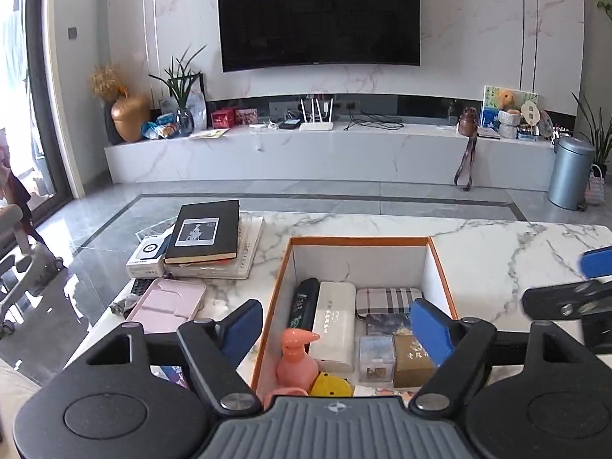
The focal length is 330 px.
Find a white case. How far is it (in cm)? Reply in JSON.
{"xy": [333, 351], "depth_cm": 39.0}
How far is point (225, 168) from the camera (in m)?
1.891
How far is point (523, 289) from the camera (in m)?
0.498
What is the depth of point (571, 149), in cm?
138.5
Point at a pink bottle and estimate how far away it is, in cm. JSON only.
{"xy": [296, 369], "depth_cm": 34.2}
